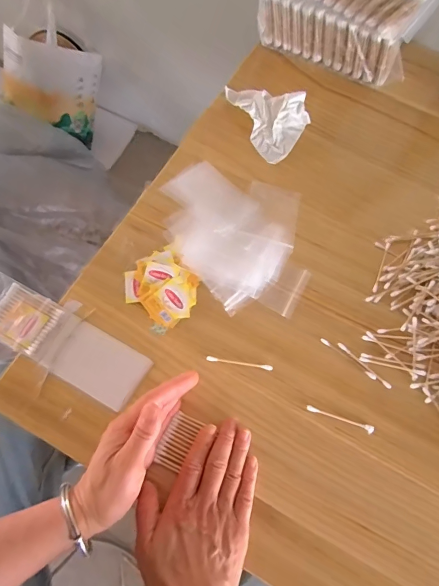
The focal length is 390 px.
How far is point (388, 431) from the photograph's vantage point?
0.425m

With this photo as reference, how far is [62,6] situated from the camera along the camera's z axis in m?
1.104

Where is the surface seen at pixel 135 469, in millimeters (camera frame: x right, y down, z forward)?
(-70, 147, 322)

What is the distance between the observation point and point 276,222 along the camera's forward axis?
50.6 cm

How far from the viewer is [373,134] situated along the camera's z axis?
60.2 centimetres

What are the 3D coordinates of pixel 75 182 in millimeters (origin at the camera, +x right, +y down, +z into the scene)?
(-452, -348, 1212)

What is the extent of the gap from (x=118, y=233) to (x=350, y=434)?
1.210 ft

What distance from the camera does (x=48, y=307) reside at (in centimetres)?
45.4

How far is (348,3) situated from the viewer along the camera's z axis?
54.4cm

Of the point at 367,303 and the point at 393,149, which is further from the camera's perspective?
the point at 393,149

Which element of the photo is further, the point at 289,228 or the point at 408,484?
the point at 289,228

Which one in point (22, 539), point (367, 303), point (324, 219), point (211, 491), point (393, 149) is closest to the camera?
point (22, 539)

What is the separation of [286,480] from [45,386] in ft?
0.919

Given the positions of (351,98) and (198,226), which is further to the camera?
(351,98)

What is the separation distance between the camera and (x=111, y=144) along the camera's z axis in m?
1.482

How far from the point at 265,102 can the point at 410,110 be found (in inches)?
9.59

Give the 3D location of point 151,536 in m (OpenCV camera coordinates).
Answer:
(-0.062, 0.221, 0.350)

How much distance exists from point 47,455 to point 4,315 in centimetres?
20.6

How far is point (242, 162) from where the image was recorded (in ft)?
1.829

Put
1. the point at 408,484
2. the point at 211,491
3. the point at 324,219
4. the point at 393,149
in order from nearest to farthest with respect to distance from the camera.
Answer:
the point at 211,491, the point at 408,484, the point at 324,219, the point at 393,149

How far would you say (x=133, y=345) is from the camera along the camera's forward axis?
448mm

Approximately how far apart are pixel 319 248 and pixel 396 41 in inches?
12.94

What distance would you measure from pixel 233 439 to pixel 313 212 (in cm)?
32.1
